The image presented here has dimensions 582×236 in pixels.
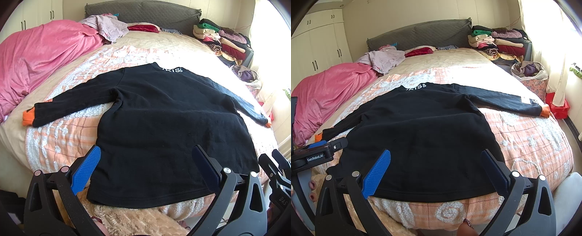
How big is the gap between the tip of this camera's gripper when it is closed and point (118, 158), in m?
0.085

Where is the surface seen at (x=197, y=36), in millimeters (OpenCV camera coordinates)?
(856, -1292, 1344)

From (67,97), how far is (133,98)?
0.209 meters

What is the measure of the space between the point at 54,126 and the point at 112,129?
0.163m

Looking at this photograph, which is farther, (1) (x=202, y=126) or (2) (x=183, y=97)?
(2) (x=183, y=97)

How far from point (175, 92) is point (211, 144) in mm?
184

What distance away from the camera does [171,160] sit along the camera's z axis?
0.196 metres

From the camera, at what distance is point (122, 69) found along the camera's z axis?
0.374 metres

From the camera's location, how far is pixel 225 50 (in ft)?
3.820

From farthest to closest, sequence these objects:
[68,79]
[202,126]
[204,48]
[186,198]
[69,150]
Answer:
[204,48] > [68,79] > [202,126] > [69,150] > [186,198]

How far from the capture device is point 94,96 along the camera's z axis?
275mm

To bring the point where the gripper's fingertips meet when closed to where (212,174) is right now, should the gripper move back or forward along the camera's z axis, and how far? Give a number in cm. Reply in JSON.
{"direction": "back", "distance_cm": 6.5}

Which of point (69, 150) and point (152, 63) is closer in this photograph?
point (69, 150)

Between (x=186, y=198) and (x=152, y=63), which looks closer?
(x=186, y=198)

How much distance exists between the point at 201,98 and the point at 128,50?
466 millimetres

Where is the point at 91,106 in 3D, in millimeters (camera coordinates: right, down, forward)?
(-139, -25, 268)

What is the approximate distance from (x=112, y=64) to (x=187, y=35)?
1.839m

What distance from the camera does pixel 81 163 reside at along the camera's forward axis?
2.91 inches

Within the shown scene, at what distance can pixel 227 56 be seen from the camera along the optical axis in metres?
1.195

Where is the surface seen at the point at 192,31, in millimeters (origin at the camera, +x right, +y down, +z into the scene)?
(845, -1515, 1451)

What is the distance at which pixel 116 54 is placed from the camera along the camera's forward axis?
0.505 meters

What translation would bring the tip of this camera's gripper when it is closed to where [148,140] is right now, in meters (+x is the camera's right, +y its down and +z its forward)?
(0.006, 0.013, 0.081)

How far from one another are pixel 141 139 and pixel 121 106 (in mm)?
95

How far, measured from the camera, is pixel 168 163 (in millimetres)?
193

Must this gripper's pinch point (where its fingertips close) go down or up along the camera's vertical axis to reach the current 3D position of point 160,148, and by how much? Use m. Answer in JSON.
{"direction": "down", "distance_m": 0.028}

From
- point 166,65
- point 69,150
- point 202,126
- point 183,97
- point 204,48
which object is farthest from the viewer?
point 204,48

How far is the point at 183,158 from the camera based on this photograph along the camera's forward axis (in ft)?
0.654
